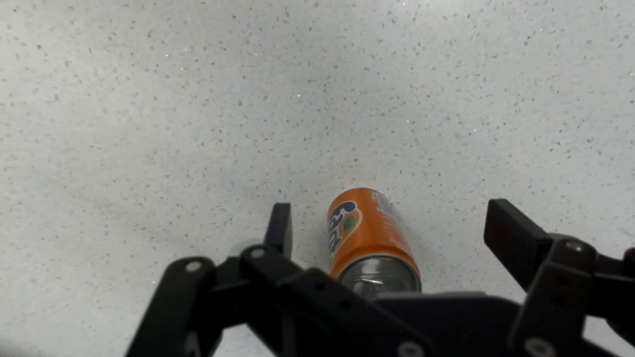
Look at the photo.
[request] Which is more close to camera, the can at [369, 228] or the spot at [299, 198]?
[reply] the can at [369, 228]
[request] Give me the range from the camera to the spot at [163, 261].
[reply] about 12.8 inches
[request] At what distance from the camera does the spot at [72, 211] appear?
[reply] about 12.2 inches
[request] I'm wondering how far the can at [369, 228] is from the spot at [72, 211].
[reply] about 10.0 inches
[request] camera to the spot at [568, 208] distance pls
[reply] about 12.4 inches
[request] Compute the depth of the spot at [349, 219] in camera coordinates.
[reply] about 10.0 inches
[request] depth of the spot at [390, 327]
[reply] about 3.0 inches
